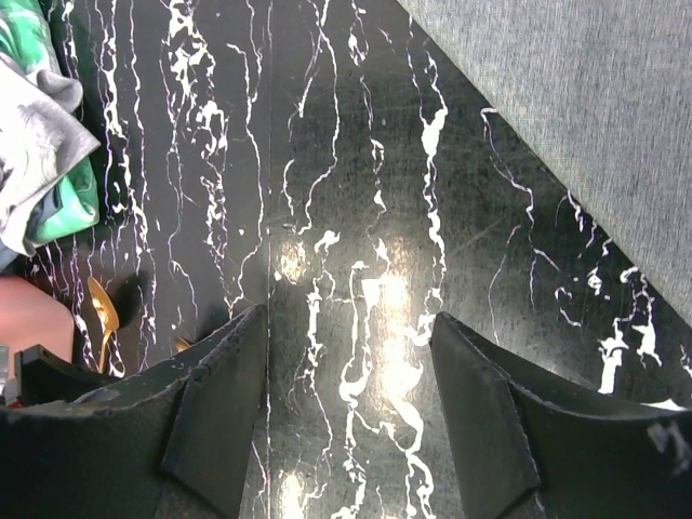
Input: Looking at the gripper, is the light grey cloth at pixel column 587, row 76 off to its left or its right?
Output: right
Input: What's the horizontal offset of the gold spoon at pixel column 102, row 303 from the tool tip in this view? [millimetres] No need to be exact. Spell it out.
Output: left by two hundred thirty-eight millimetres
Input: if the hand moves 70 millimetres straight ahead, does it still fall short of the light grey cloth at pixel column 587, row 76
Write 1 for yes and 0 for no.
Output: 1
